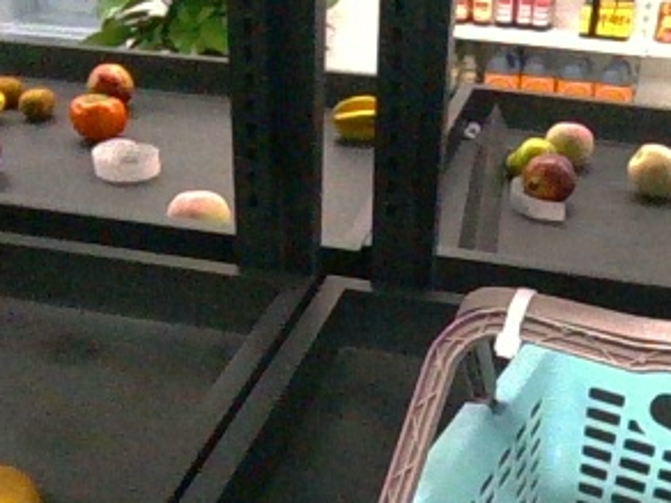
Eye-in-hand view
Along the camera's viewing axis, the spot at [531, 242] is 1.24 meters out.
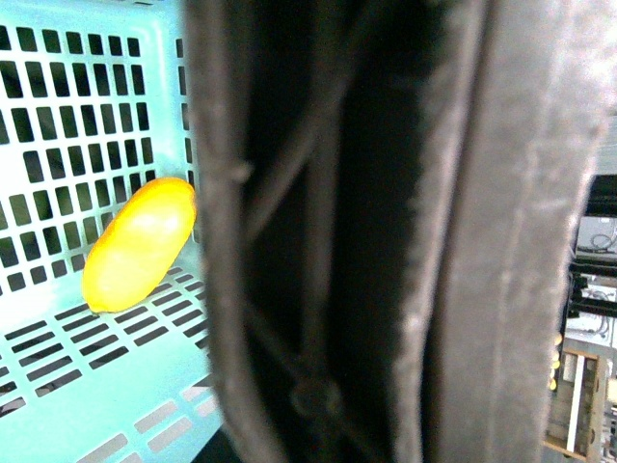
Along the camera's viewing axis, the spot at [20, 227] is 0.26 meters out.
